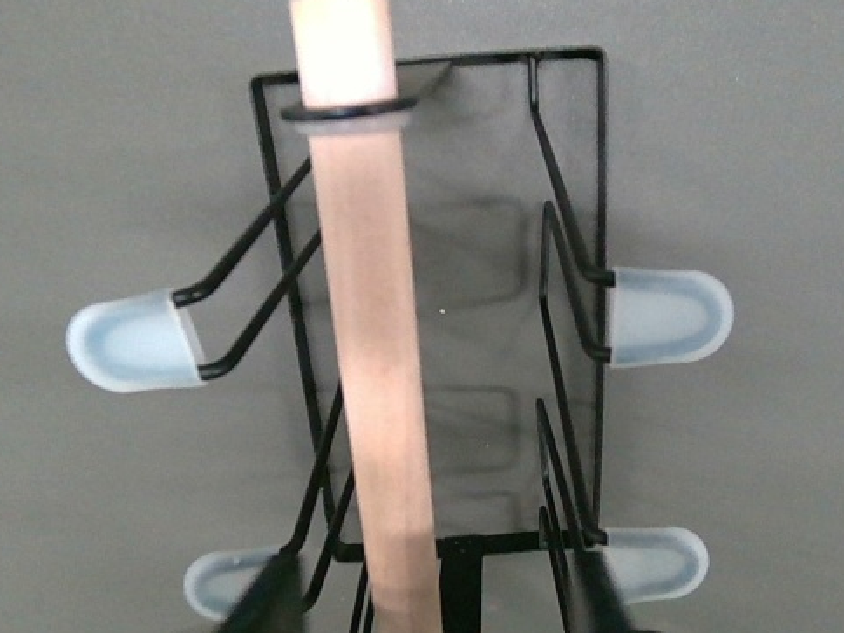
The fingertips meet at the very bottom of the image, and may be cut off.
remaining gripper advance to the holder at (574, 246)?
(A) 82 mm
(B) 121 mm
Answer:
B
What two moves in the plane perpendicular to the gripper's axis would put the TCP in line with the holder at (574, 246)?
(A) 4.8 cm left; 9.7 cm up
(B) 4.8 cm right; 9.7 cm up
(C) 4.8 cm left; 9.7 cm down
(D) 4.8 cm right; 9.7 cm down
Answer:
B
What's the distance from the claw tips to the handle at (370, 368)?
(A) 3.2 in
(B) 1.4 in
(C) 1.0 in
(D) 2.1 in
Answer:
A
